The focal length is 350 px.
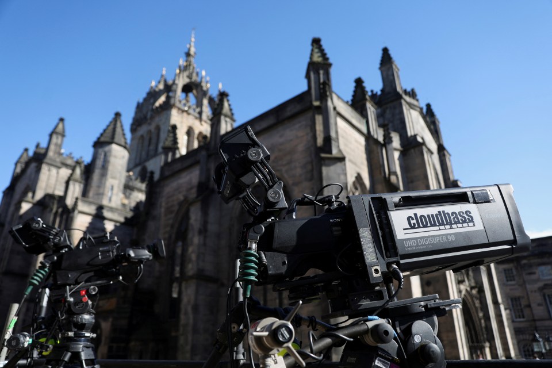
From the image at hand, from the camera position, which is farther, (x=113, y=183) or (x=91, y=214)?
(x=113, y=183)

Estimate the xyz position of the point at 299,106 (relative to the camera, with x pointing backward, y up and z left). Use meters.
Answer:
(-12.81, 2.81, -0.87)

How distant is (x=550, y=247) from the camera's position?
31.5 meters

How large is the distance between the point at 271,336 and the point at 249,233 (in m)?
0.62

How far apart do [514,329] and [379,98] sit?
2497cm

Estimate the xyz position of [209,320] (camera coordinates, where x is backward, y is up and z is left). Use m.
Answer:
(-12.68, -4.91, 2.39)

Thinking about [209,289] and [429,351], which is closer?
[429,351]

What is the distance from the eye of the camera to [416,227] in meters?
1.95

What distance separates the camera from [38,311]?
190 inches

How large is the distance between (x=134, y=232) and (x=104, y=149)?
6976 mm

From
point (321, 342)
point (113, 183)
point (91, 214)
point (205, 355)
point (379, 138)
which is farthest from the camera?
point (113, 183)

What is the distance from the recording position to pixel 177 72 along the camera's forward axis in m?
47.2

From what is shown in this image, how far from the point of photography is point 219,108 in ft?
52.5

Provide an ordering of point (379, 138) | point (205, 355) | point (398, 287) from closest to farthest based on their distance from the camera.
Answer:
1. point (398, 287)
2. point (205, 355)
3. point (379, 138)

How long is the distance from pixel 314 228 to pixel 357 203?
0.28m

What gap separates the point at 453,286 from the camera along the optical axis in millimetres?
12602

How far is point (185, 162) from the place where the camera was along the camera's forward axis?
17.4 m

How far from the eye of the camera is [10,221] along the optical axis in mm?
23625

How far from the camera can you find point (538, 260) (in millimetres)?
31109

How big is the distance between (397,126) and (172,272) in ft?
43.7

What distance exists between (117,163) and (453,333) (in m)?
21.6

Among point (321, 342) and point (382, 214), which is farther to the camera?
point (382, 214)

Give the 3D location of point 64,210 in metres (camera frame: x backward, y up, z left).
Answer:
(-18.89, -1.40, 11.36)
